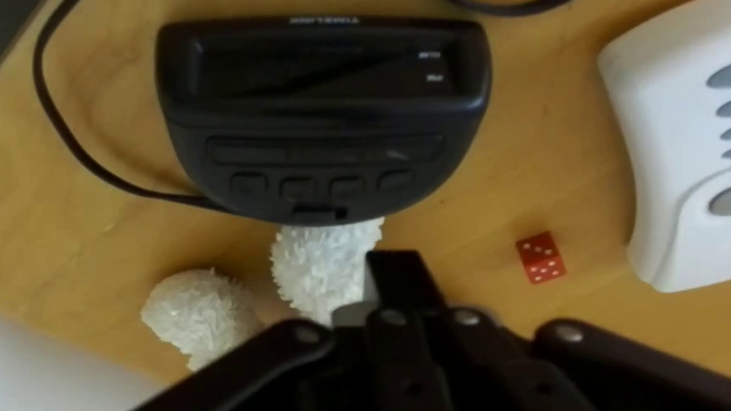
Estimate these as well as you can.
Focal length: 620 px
[request] Check which of the white gadget at [685, 138] and the red die at [541, 259] is farther from the camera.
[reply] the red die
[request] Teleop here, how wide is the alarm clock radio at [324, 120] so I can set the jaws?
[reply] 9.1 centimetres
[request] Distance of the alarm clock radio at [324, 120] from the lens?
[reply] 17.2 centimetres
